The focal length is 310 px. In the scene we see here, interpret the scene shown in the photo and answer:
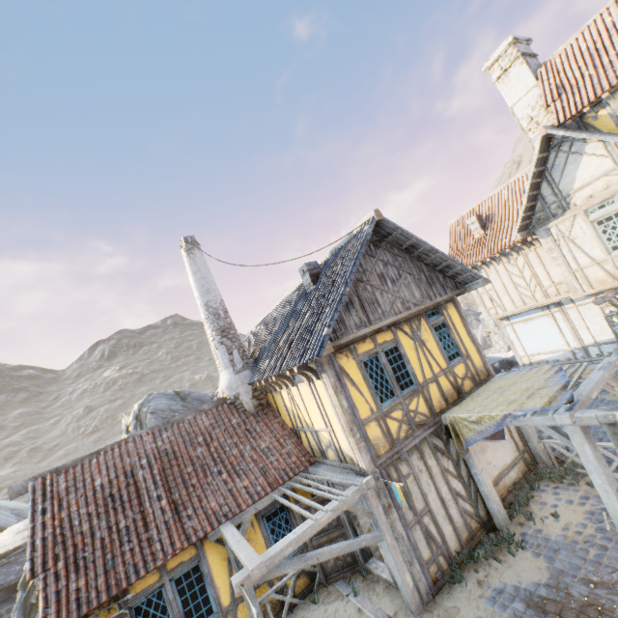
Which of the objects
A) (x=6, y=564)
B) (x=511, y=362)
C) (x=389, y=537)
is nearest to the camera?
(x=389, y=537)

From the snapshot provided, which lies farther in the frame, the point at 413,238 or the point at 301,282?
the point at 301,282

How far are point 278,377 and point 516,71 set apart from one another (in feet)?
52.2

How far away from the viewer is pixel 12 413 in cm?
6894

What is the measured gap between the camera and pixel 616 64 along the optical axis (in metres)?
9.72

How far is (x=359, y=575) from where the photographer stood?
27.5 feet

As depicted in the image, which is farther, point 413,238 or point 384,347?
point 413,238

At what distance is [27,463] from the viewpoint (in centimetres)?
4838

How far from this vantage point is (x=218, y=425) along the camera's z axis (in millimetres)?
10250

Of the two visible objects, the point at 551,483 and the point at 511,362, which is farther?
the point at 511,362

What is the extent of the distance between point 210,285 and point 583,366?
11730 mm

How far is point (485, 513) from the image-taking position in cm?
821

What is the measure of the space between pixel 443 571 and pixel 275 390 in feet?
20.5

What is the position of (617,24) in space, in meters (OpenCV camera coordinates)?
(10.19, -9.39, 10.20)

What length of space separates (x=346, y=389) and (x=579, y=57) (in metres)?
14.4

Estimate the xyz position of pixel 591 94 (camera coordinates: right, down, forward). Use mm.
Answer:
(9162, -6969, 10023)

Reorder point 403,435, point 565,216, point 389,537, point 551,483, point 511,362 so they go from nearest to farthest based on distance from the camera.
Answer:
point 389,537 → point 403,435 → point 551,483 → point 565,216 → point 511,362

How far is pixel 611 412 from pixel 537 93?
1350 cm

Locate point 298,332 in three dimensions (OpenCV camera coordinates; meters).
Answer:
(-0.28, 0.66, 8.57)

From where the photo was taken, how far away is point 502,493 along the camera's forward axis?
8.70 meters

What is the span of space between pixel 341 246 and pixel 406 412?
5322 millimetres

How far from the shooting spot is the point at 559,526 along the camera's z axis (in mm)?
7277

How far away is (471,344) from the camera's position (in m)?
10.1
